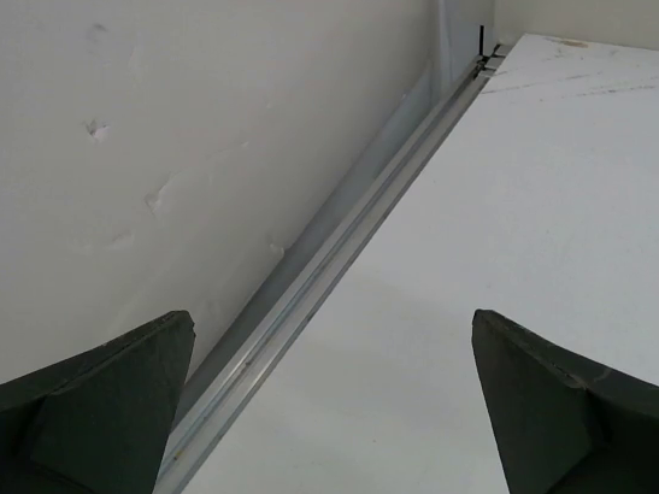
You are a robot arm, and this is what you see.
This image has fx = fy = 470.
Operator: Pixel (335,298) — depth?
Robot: roughly 35.6 cm
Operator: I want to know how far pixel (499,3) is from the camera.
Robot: roughly 54.1 cm
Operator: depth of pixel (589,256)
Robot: roughly 33.6 cm
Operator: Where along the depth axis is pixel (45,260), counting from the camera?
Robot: roughly 26.0 cm
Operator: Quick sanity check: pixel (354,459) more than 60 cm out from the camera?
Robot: no
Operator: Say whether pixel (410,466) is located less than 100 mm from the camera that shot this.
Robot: no
